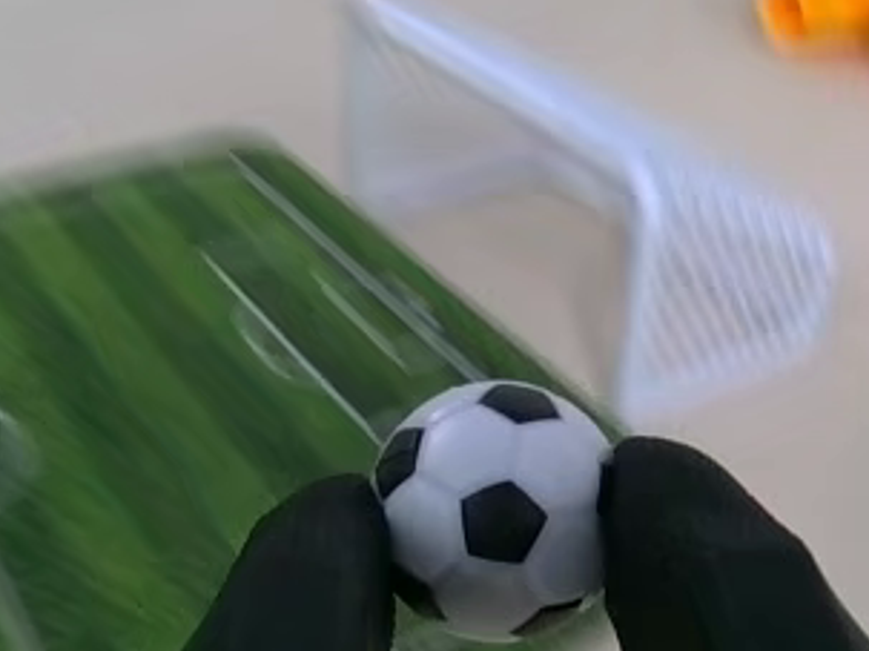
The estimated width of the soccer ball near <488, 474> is 1.7 centimeters.
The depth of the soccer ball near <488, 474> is 9.1 centimeters.
